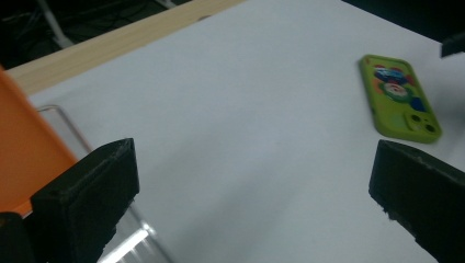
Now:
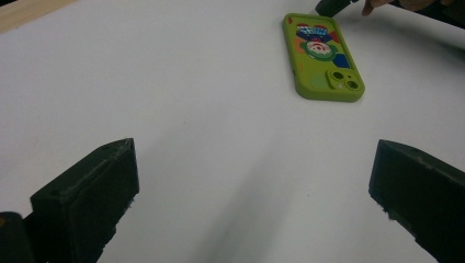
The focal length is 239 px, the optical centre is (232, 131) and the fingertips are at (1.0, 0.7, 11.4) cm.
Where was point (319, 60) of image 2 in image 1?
[397, 102]
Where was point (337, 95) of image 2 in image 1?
[414, 136]
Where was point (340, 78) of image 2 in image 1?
[417, 121]
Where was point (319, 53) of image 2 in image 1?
[396, 94]
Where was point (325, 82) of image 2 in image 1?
[403, 123]
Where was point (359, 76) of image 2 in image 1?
[435, 120]
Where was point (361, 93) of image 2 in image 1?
[438, 137]
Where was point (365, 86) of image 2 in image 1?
[443, 130]
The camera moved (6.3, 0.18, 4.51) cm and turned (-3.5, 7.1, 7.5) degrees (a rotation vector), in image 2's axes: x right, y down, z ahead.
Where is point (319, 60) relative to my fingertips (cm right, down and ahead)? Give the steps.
Match in image 1: (397, 102)
Lens distortion: small
Corrected for the turn = (397, 102) rotated by (3.5, -7.1, -7.5) degrees = (353, 71)
Shift in x = 353 - 319 = 34 px
Pixels from centre = 353 - 232 = 121 px
Depth = (focal length * move right - pixels from centre * move ahead) / shift = (239 * 6.3 - 121 * 4.51) / 34 = (1505.7 - 545.71) / 34 = 959.99 / 34 = 28.2 cm
Right of the camera = (x - centre x) * depth / focal length = (319 - 232) * 28.2 / 239 = 10.3 cm
Down from the camera = (y - centre y) * depth / focal length = (60 - 131) * 28.2 / 239 = -8.4 cm
From the fingertips = (right, down, depth) - fingertips = (10.3, -8.4, 28.2) - (1.0, 0.7, 11.4) = (9.3, -9.1, 16.8) cm
Between the fingers? no
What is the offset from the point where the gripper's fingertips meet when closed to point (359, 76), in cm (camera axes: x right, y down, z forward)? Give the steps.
Match in image 1: (435, 120)
Lens distortion: small, but the shift is too small to rely on once the turn is undone
Depth ≈ 26.7 cm
Right of the camera ≈ 14.3 cm
Down from the camera ≈ -6.3 cm
From the fingertips = (right, down, depth) - fingertips = (14.3, -6.3, 26.7) - (1.0, 0.7, 11.4) = (13.3, -7.0, 15.3) cm
Between the fingers? no
